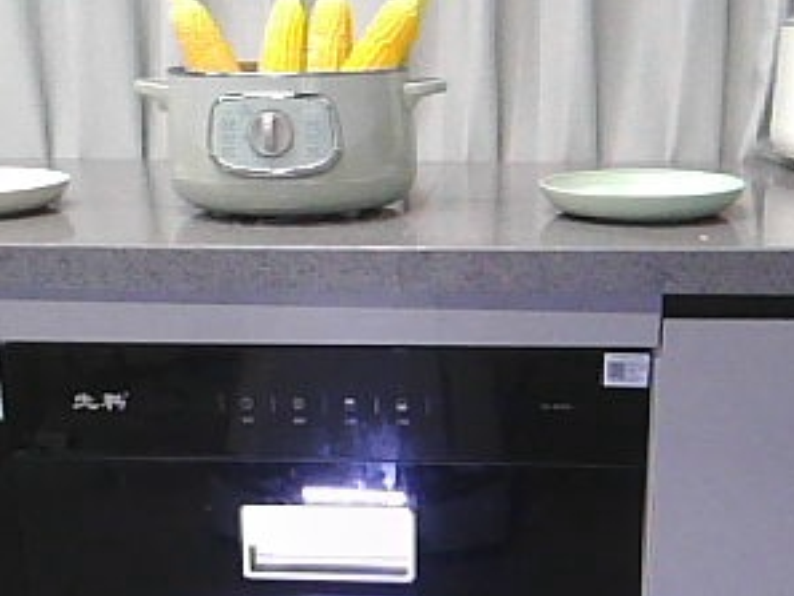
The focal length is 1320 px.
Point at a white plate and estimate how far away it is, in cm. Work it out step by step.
Position in the image: (594, 201)
Edge pixels: (546, 195), (739, 195)
Apparent span = 739 - 546 = 193 px
Real span ~ 17.6 cm
Distance = focal length * real span / apparent span = 1320 * 17.6 / 193 = 120.4 cm
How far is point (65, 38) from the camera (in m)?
1.711
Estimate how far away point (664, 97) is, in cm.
167.6
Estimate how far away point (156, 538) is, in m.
1.243
